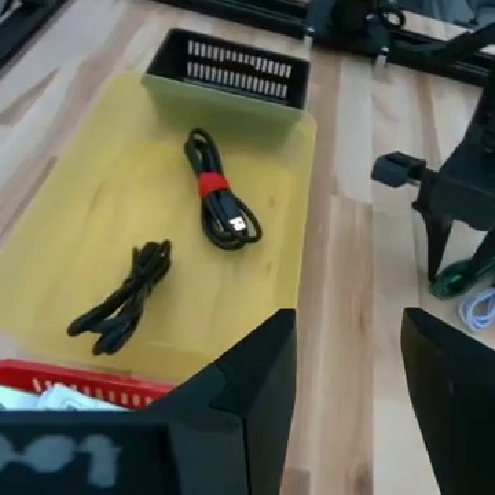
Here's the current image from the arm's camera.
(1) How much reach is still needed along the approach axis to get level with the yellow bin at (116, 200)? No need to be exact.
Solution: Approximately 29 cm.
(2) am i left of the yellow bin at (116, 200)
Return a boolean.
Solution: False
